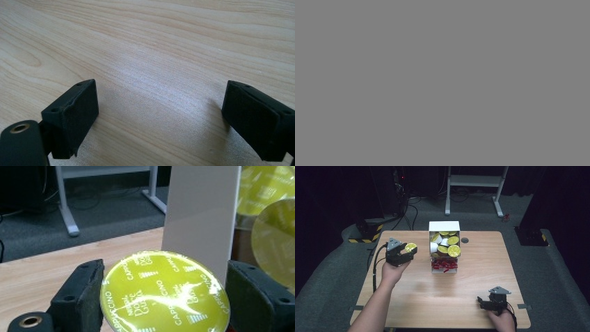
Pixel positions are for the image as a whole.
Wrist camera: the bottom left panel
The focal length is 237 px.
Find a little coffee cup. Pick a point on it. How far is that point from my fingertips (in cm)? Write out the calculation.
Where the fingertips would meet: at (161, 280), depth ≈ 11.4 cm
Little coffee cup: at (165, 299), depth ≈ 8.9 cm
Forward = object depth − fingertip depth = 8.9 − 11.4 = -2.5 cm
Right of the fingertips ≈ -0.1 cm
Down from the fingertips ≈ 0.6 cm
Distance = √(forward² + right² + down²) = √((-2.5)² + (-0.1)² + 0.6²) = 2.6 cm
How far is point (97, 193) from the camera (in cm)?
203.9
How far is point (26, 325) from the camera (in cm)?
6.4
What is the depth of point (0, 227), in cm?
156.1
